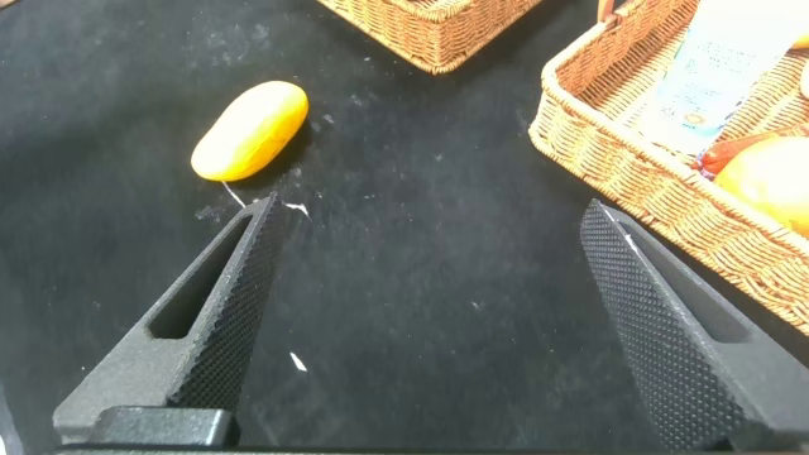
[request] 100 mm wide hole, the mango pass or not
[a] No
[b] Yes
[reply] b
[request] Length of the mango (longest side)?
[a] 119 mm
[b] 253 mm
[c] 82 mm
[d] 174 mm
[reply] a
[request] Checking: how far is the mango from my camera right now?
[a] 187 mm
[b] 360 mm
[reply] b
